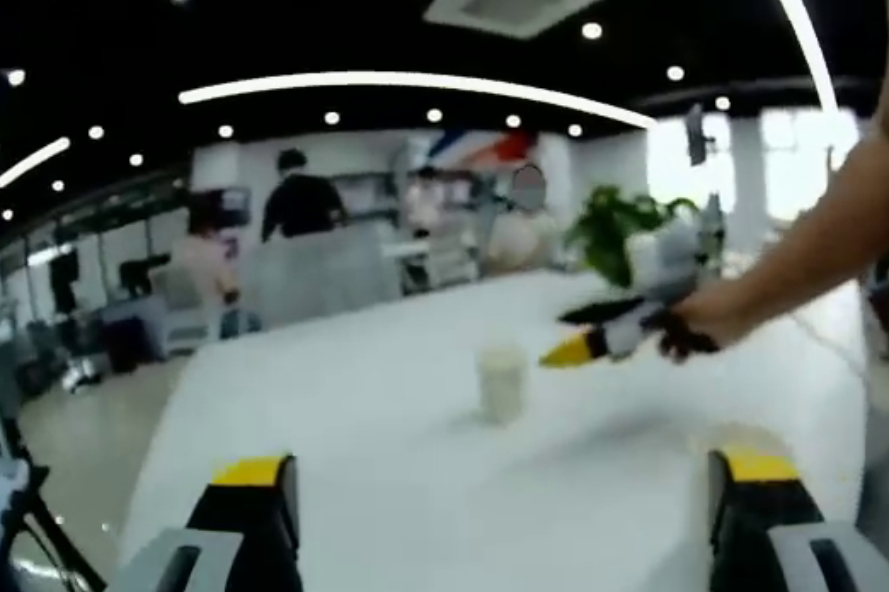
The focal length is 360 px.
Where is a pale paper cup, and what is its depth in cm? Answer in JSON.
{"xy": [501, 383], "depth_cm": 42.0}
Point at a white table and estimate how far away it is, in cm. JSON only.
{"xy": [423, 531], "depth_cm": 27.2}
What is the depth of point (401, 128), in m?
5.057
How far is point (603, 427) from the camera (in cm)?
41.1
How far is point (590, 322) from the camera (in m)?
0.449
